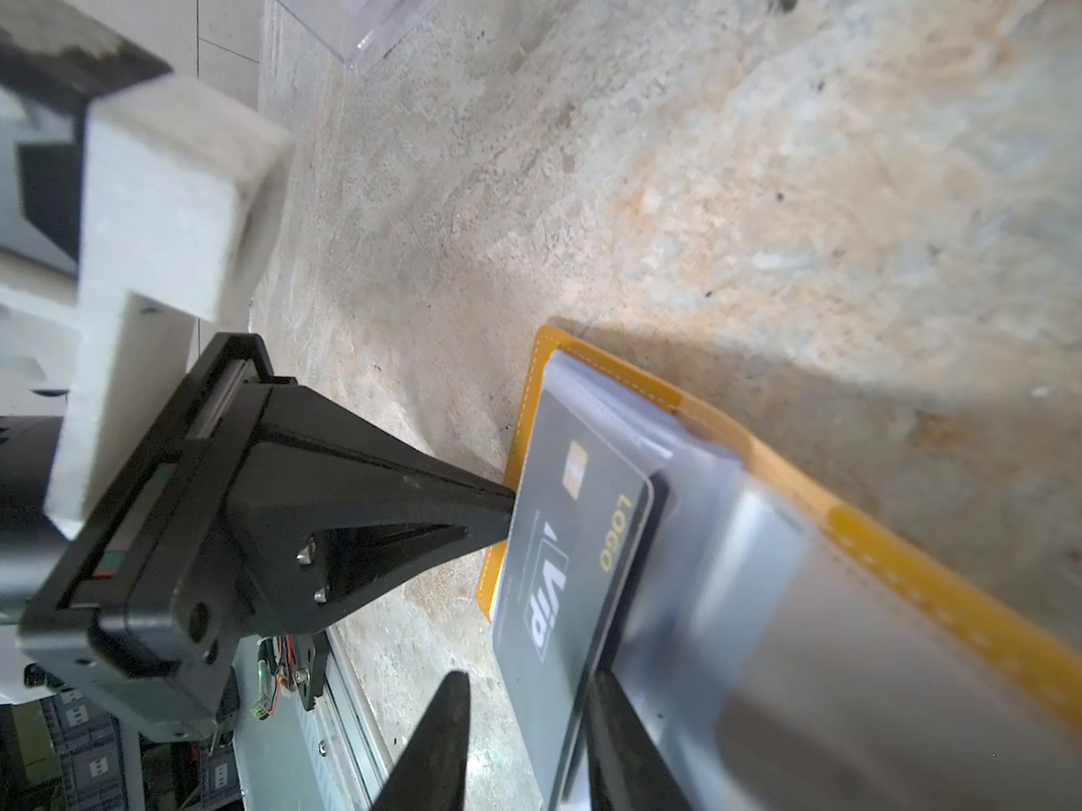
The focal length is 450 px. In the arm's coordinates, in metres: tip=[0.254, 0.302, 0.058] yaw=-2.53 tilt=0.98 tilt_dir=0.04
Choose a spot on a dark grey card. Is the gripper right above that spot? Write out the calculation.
Dark grey card: pixel (585, 494)
Where the gripper would land: (571, 671)
Error right in the picture ≈ 0.003 m
Error up in the picture ≈ 0.039 m
Picture right, in the arm's axes = (cos(yaw), sin(yaw)) = (cos(-2.53), sin(-2.53)) = (-0.819, -0.574)
Picture up, in the arm's axes = (-sin(yaw), cos(yaw)) = (0.574, -0.819)
Move = error right × picture right + error up × picture up = 0.003 × (-0.819, -0.574) + 0.039 × (0.574, -0.819) = (0.020, -0.034) m
Target = tip + move = (0.254, 0.302) + (0.020, -0.034) = (0.274, 0.268) m
Length of the move = √(0.020² + (-0.034)²) = 0.039 m
Lined up (within 0.02 m)? 0.039 ≥ 0.02, so no
